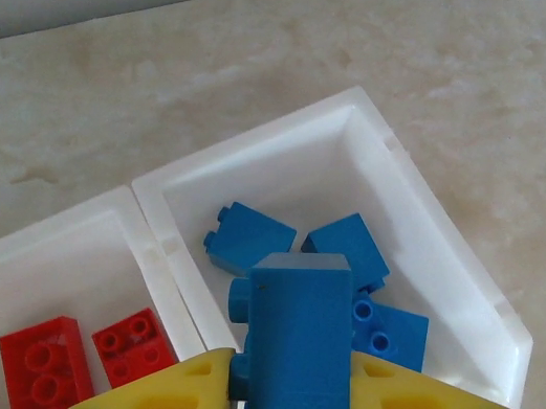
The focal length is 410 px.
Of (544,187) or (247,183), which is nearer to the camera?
(247,183)

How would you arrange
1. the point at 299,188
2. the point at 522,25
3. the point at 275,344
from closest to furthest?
1. the point at 275,344
2. the point at 299,188
3. the point at 522,25

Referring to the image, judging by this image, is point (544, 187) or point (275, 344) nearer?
point (275, 344)

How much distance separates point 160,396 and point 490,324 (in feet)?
0.51

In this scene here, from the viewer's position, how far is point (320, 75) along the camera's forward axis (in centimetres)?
30.4

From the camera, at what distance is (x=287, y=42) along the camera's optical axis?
1.027ft

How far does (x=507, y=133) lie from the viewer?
0.30 m

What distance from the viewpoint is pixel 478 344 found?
0.621 ft

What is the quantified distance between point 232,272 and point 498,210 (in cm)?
18.3

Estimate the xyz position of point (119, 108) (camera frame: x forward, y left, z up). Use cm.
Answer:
(28.5, 10.4, 6.5)

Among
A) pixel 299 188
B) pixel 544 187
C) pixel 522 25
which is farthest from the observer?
pixel 522 25

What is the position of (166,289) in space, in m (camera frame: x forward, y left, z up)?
(0.165, 0.043, -0.034)

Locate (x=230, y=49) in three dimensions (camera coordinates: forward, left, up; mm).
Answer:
(308, 31, 113)

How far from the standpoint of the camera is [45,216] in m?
0.26

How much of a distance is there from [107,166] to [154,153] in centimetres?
3.1

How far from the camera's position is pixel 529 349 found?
0.549ft

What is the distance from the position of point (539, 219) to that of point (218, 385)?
278 millimetres

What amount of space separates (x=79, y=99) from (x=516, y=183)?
307 mm

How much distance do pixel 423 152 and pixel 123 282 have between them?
214mm

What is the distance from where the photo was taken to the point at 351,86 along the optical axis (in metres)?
0.30

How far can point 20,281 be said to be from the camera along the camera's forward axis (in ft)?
0.61

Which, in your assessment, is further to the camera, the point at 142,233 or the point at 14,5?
the point at 14,5

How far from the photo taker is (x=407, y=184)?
0.19 meters
